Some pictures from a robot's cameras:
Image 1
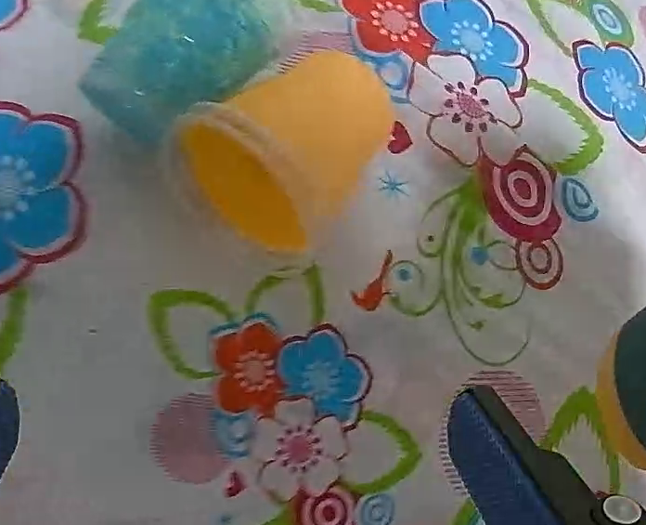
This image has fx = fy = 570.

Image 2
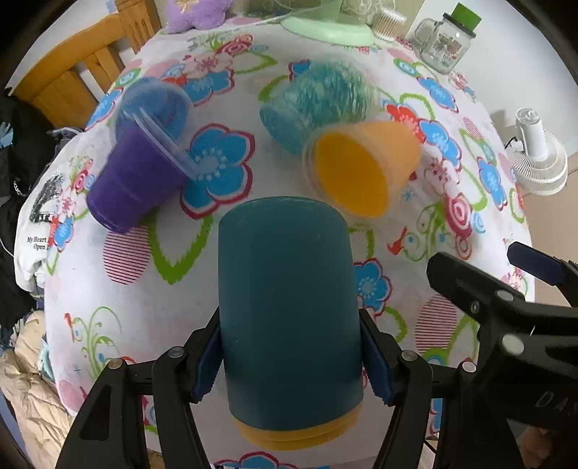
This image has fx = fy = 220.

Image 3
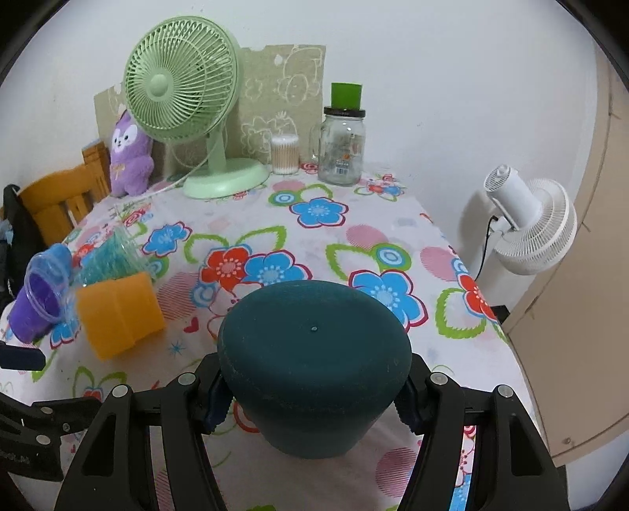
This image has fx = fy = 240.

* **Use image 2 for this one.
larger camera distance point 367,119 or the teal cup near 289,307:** Point 367,119.
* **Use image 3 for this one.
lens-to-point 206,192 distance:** 38.0 cm.
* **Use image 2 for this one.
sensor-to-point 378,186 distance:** 13.1 cm.
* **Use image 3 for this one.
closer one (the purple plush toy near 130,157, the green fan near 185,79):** The green fan.
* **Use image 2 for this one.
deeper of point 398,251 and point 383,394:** Point 398,251.
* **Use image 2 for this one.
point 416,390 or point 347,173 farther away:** Point 347,173.
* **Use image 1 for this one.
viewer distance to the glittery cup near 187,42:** 21.1 cm.
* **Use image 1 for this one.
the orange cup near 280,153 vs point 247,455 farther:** Point 247,455.
